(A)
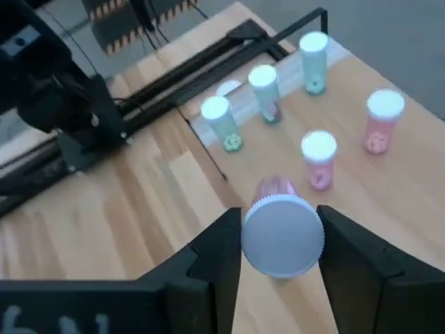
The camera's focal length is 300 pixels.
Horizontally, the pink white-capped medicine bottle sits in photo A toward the right.
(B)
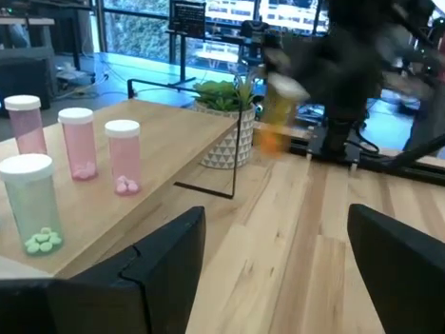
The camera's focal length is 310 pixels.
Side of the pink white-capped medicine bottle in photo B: left.
